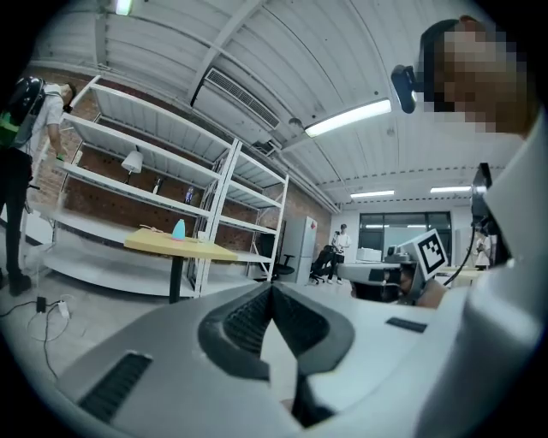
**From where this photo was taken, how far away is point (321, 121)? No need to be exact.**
147 centimeters

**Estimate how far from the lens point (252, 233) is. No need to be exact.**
241 centimeters

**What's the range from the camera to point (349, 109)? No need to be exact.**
119 centimeters

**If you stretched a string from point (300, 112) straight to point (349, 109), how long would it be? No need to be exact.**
82 centimeters

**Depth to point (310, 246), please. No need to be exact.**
277 centimeters

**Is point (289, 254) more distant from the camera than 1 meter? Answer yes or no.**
yes

